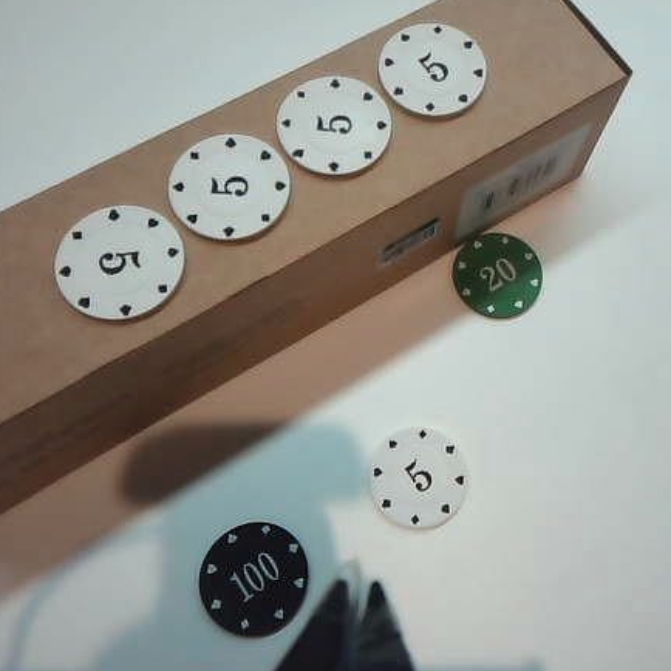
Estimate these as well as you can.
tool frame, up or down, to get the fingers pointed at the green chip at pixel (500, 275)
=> Down.
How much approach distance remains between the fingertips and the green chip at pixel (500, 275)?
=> 21.0 centimeters.
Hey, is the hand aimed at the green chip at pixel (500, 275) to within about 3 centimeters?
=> No.
